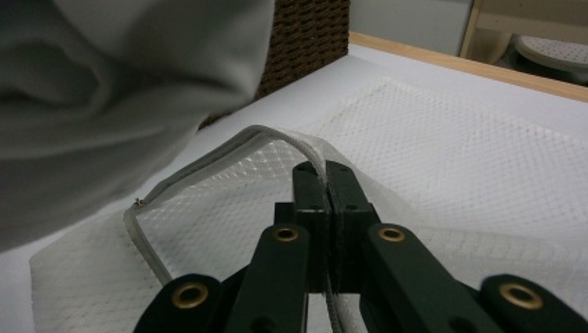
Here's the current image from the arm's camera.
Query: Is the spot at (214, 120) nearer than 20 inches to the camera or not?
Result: yes
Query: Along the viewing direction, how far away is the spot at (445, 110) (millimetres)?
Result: 310 millimetres
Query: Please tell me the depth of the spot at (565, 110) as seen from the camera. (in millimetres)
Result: 293 millimetres
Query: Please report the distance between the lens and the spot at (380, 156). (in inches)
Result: 10.6 inches
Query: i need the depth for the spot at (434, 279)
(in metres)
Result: 0.055 metres
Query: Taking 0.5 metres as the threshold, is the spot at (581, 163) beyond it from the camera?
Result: no
